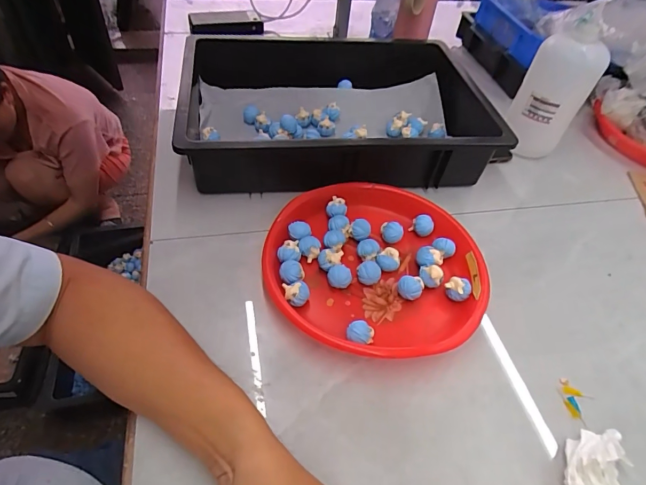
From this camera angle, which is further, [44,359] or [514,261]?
[44,359]

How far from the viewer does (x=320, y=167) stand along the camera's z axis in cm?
55.1

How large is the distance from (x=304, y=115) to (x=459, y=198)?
0.28m

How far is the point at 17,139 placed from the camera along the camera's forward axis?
102.0 cm

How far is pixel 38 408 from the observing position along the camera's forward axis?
3.286ft

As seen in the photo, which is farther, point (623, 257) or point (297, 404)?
point (623, 257)

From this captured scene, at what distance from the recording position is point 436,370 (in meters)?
0.42

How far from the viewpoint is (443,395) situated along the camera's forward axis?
15.82 inches

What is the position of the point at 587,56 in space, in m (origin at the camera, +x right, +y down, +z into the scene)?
(0.357, -0.251, 0.571)

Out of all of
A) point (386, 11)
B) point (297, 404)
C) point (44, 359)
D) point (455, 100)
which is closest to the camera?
point (297, 404)

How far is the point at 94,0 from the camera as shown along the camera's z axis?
151.5cm

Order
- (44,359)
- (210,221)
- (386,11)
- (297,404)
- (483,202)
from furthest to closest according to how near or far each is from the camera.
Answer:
(44,359) > (386,11) > (483,202) > (210,221) > (297,404)

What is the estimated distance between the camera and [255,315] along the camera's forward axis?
44.5 centimetres

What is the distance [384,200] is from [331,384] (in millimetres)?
264

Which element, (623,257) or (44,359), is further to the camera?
(44,359)

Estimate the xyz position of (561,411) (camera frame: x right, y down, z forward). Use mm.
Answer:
(234, 166, 408)

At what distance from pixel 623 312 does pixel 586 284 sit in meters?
0.05

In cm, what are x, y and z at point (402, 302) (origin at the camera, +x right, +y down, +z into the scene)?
(9.1, 6.9, 47.4)

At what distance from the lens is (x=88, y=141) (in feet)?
3.53

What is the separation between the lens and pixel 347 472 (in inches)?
13.96

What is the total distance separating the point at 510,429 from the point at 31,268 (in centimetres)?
45.7

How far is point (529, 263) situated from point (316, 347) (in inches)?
12.13

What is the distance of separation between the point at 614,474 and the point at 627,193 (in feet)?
1.47
